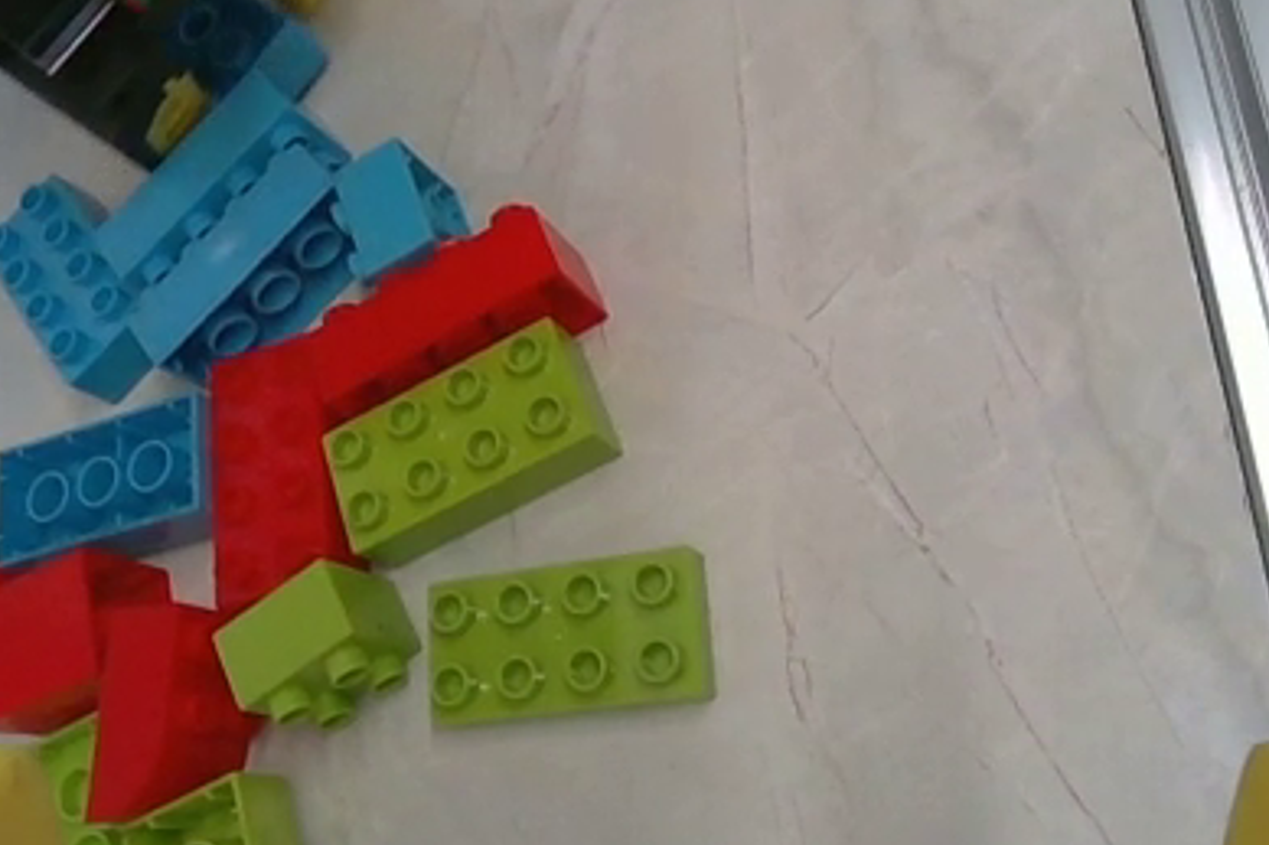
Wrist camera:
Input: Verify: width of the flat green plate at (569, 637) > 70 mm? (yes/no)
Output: no
